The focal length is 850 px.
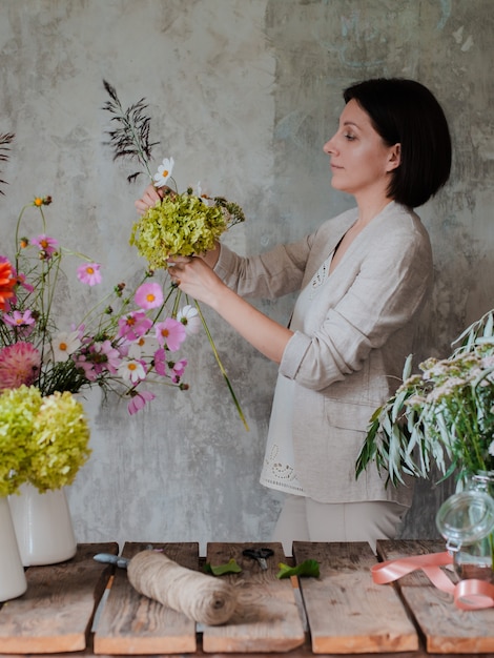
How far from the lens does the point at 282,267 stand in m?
2.88

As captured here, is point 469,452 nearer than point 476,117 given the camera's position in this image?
Yes

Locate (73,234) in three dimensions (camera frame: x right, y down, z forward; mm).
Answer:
(-624, -338, 3037)

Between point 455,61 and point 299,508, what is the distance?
1.64 meters

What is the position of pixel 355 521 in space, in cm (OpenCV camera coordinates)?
(31, 55, 241)

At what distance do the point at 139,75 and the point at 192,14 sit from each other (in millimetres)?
281

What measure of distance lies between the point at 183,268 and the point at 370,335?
1.84 feet

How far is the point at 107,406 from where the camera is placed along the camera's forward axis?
3066mm

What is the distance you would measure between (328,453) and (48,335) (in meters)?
0.93

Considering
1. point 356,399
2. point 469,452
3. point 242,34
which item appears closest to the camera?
point 469,452

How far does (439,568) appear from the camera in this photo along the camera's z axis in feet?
5.80

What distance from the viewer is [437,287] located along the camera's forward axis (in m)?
3.06

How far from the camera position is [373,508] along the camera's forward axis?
7.93 ft

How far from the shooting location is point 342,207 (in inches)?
119

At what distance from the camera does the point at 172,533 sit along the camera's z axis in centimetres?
310

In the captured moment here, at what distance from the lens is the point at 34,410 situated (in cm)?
154

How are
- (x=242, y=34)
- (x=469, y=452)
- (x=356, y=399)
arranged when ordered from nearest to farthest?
(x=469, y=452)
(x=356, y=399)
(x=242, y=34)

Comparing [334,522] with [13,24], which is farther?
[13,24]

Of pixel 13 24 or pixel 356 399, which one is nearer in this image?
pixel 356 399

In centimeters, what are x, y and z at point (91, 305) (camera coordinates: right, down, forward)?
(-56, -9, 308)

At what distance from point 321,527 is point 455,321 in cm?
102

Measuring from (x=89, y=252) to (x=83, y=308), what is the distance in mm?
206

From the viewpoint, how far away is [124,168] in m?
3.01
